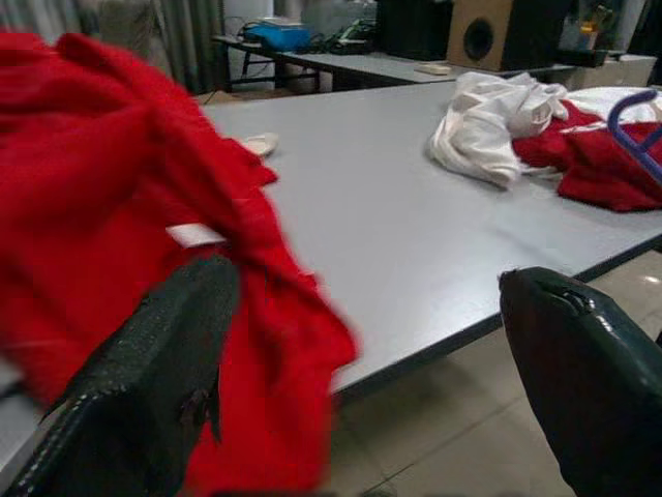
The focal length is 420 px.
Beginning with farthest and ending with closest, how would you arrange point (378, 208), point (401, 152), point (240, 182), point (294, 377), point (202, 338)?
point (401, 152), point (378, 208), point (240, 182), point (294, 377), point (202, 338)

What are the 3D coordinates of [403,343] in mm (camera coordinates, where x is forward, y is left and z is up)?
(250, -41, -55)

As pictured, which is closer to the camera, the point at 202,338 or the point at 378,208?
the point at 202,338

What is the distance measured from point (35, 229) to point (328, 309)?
0.16m

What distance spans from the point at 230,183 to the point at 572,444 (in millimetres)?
258

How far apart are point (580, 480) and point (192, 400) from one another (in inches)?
2.63

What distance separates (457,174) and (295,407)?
389 millimetres

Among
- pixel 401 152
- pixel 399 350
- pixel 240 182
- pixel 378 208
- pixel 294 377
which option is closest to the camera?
pixel 294 377

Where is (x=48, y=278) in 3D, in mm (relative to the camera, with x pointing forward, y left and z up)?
(212, 144, -14)

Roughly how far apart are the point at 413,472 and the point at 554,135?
29.08 inches

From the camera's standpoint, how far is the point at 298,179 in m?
0.47

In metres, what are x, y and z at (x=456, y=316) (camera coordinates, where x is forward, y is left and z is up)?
(0.273, -0.079, -0.042)

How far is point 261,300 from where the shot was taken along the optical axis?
24.9 cm

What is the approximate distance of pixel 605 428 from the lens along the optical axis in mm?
64

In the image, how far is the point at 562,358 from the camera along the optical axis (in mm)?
74

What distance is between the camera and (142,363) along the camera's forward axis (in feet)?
0.20

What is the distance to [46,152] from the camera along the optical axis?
0.727 ft

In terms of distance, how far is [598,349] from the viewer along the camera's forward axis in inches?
2.58

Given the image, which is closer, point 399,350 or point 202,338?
point 202,338

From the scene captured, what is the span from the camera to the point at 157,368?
0.202ft

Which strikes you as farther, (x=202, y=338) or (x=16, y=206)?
(x=16, y=206)

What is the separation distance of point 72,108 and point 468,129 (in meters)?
0.40

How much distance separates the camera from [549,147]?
0.48 meters
